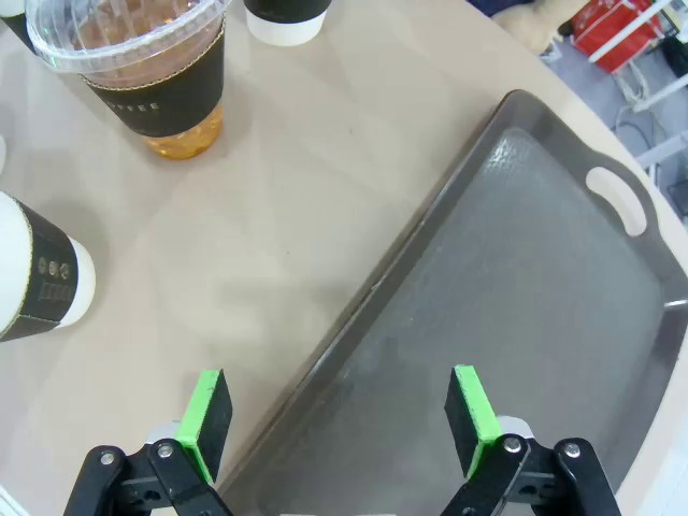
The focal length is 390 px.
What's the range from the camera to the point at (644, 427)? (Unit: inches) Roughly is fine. approximately 10 inches
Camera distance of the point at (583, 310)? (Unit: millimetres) approximately 280 millimetres
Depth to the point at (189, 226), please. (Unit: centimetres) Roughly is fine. approximately 24 centimetres
